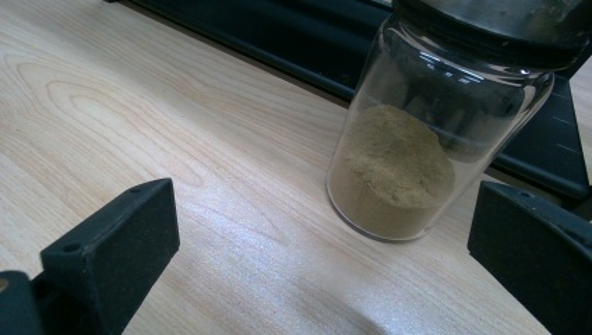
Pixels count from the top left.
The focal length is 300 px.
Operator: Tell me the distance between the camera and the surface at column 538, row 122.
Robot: 8.7 in
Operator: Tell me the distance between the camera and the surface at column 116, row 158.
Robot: 6.1 in
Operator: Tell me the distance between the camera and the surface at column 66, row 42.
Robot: 8.9 in
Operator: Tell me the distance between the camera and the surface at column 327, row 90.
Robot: 9.2 in
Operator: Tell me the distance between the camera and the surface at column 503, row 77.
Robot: 3.3 in
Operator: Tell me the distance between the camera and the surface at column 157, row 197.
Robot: 3.0 in
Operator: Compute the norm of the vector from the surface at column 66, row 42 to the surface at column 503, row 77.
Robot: 11.0 in
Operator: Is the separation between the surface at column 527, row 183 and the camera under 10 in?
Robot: yes
